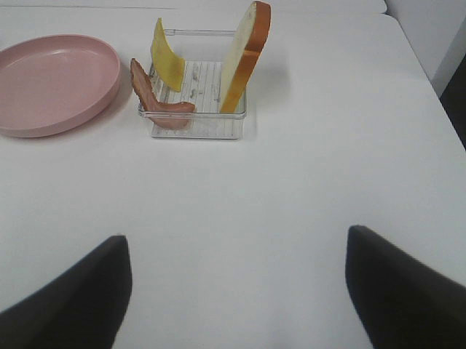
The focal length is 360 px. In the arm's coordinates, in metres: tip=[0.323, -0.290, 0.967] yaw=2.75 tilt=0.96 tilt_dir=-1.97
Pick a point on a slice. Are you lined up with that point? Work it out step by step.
Slice: at (251, 34)
Spot straight below the gripper: below the image
Gap right in the image ≈ 0.029 m
Gap up in the image ≈ 0.314 m
Image right, in the arm's axes = (cos(yaw), sin(yaw)) = (cos(2.75), sin(2.75)) = (-0.924, 0.382)
Image up, in the arm's axes = (-sin(yaw), cos(yaw)) = (-0.382, -0.924)
Move = gap right × image right + gap up × image up = 0.029 × (-0.924, 0.382) + 0.314 × (-0.382, -0.924) = (-0.147, -0.279) m
Target = tip + move = (0.323, -0.290) + (-0.147, -0.279) = (0.176, -0.569) m
Length of the move = √((-0.147)² + (-0.279)²) = 0.315 m
Lined up (within 0.02 m)? 0.315 ≥ 0.02, so no
